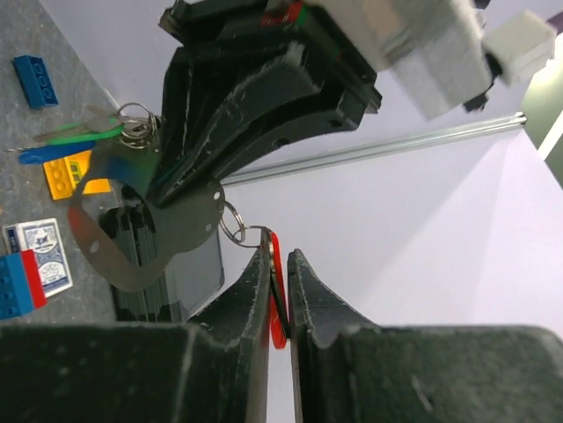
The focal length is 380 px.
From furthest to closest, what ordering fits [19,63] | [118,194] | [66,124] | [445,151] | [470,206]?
[445,151], [470,206], [118,194], [66,124], [19,63]

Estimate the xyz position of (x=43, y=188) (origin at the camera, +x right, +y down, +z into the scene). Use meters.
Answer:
(-0.312, -0.031, 0.497)

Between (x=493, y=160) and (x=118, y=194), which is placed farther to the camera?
(x=493, y=160)

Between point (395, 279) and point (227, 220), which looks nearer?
point (395, 279)

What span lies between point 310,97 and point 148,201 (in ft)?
0.35

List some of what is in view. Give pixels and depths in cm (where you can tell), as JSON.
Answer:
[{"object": "blue key", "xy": [54, 152], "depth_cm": 22.7}, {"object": "green key", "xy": [80, 134]}, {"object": "playing-card box", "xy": [42, 250], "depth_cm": 44.6}]

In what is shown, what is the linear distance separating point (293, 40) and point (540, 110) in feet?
9.91

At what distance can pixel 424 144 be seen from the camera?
100.8 cm

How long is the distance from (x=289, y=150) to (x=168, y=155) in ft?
2.66

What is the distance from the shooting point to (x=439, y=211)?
90.7 centimetres

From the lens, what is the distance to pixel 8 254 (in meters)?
0.38

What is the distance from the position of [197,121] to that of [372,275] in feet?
2.38

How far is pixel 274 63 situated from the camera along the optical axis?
5.81 inches

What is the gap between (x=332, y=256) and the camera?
898 mm

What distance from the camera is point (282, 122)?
182 millimetres

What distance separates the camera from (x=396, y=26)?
110 mm

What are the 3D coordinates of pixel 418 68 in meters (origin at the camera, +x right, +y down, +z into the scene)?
(0.041, -0.043, 0.114)

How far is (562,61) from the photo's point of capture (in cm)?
236.6
